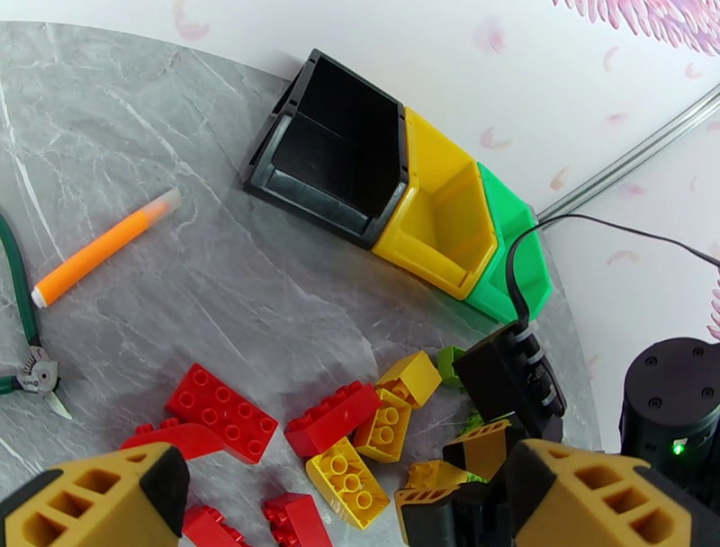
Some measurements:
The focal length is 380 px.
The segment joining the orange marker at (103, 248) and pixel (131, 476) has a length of 18.5 cm.
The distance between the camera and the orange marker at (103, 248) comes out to 20.3 cm.
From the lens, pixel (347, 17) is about 35.1 cm away.
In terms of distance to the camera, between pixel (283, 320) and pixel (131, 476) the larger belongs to pixel (283, 320).
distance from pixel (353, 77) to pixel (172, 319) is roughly 29.5 cm
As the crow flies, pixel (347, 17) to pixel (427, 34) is 10.1 cm.
